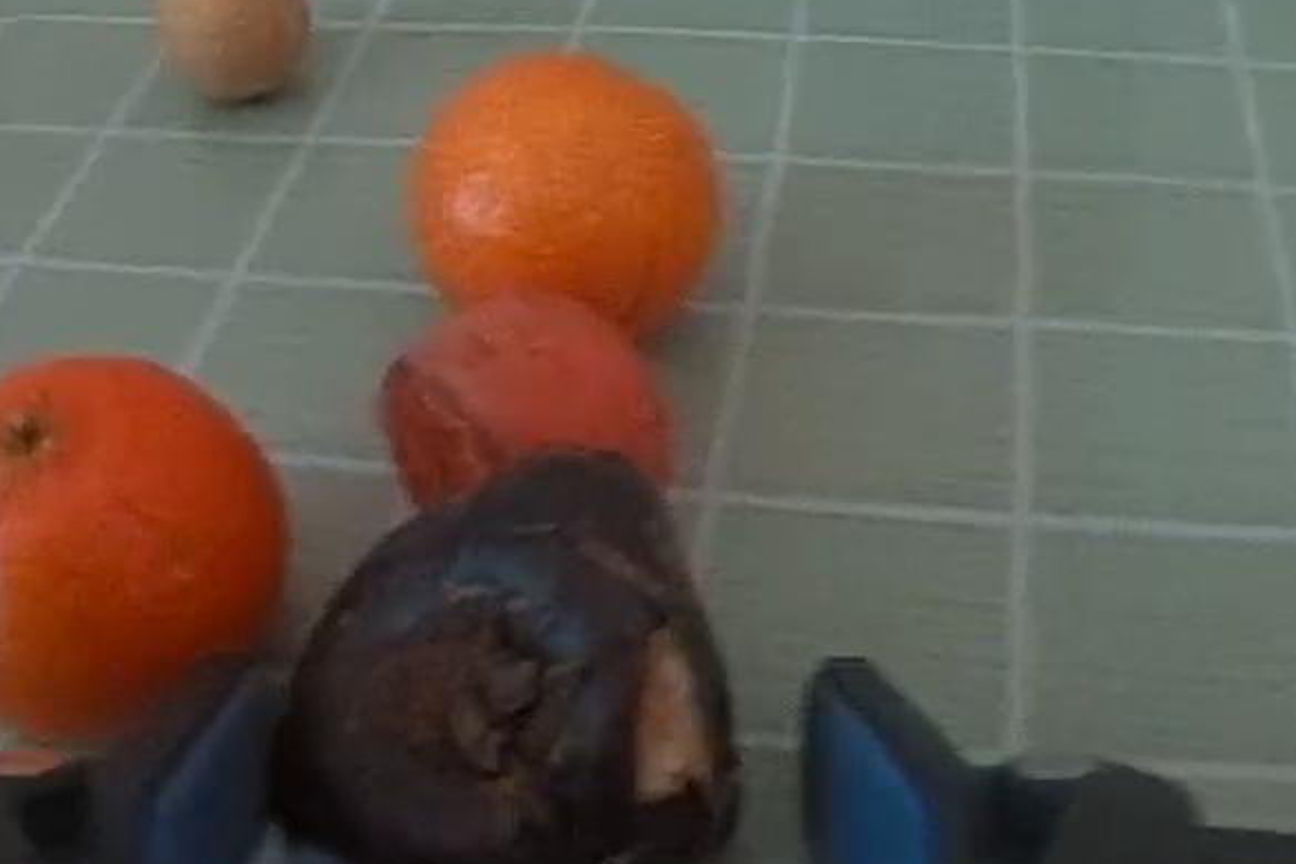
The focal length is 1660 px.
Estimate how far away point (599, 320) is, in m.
0.177
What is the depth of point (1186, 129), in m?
0.237
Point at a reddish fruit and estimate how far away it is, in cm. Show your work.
Location: (517, 375)
Opposite edges: (379, 406), (655, 385)
Size in pixels = √((655 - 379)² + (406 - 385)²) = 277 px
Physical size ≈ 3.0 cm
Distance from the camera = focal length · physical size / size in pixels = 1660 · 3.0 / 277 = 18.0 cm
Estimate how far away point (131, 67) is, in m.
0.280
